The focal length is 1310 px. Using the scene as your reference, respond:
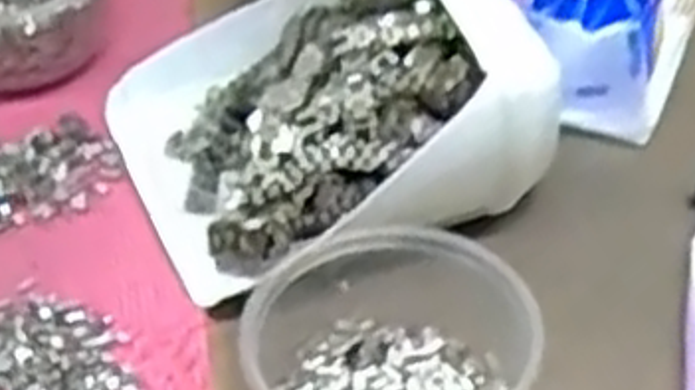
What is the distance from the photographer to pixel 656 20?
642mm

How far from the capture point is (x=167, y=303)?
0.54 metres

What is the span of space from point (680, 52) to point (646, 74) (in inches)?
2.54

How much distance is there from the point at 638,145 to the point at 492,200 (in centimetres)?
10.1

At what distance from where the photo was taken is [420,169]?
0.52 m

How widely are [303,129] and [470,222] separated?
0.278 feet

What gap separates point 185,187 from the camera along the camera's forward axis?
586mm

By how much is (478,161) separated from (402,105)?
4.4 centimetres

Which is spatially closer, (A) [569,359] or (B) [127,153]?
(A) [569,359]

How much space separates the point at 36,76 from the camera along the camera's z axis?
0.62m

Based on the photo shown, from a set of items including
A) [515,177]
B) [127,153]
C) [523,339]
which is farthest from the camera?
[127,153]

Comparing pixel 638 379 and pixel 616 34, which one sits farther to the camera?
pixel 616 34

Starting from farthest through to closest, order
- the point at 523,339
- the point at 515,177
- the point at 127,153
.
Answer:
1. the point at 127,153
2. the point at 515,177
3. the point at 523,339

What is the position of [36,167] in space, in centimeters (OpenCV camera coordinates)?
(-13.8, -1.2, 58.7)

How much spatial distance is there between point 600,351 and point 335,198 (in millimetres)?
126

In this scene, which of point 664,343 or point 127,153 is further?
point 127,153

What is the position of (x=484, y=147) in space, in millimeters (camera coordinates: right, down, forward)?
(55, -19, 529)

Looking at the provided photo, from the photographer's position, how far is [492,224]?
1.909 feet

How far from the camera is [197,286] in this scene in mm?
545

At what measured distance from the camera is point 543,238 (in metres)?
0.59

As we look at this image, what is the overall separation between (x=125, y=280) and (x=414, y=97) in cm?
14.3

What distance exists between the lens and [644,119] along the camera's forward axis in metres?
0.62

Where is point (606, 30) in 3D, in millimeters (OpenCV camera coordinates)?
(119, -75, 595)
